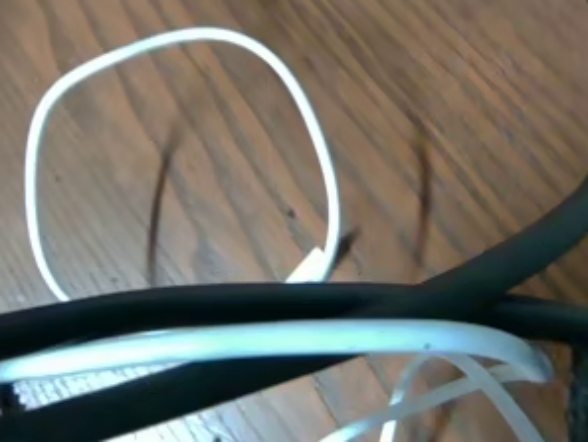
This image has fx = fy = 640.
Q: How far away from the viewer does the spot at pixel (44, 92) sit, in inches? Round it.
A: 9
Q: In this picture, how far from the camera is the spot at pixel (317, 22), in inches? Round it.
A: 9
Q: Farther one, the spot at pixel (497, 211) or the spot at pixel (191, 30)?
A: spot at pixel (191, 30)
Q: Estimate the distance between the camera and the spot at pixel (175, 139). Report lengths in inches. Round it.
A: 9
